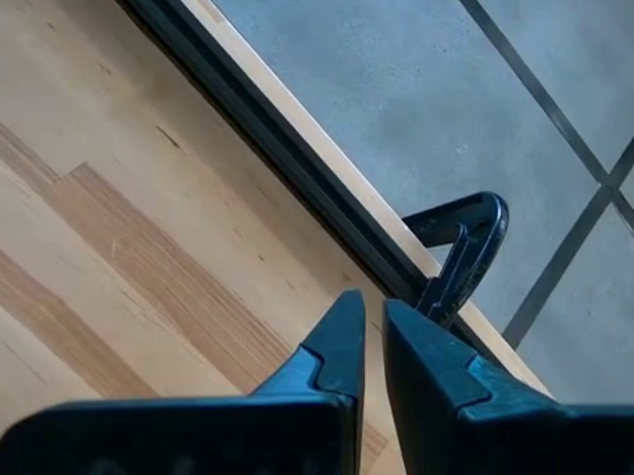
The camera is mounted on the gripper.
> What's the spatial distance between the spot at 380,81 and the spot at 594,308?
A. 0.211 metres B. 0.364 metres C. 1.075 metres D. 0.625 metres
C
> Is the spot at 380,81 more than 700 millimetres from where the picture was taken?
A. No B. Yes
B
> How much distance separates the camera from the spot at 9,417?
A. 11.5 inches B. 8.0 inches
B
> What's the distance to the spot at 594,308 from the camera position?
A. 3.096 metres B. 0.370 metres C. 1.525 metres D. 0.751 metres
C
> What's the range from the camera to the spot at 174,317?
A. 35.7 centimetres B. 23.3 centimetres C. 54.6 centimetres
B
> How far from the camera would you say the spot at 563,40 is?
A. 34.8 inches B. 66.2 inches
B
